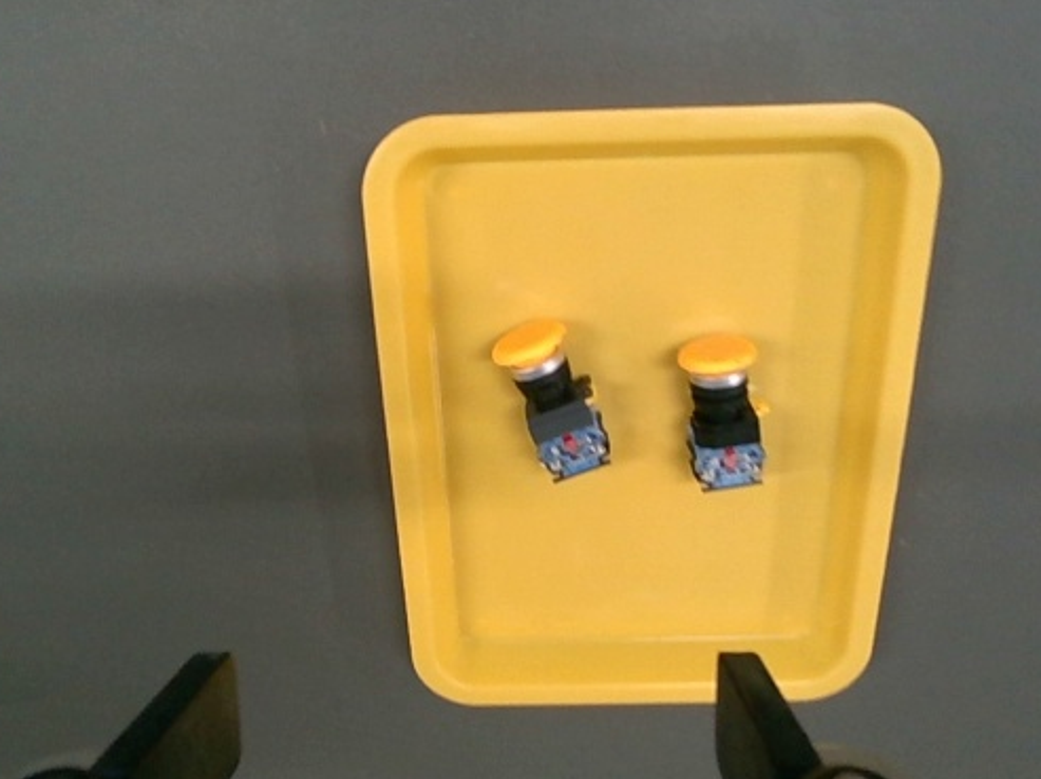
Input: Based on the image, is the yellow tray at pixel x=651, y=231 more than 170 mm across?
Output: Yes.
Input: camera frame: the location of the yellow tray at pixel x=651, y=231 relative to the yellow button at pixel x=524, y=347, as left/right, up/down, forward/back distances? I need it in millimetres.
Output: Right 64 mm; up 59 mm; forward 9 mm.
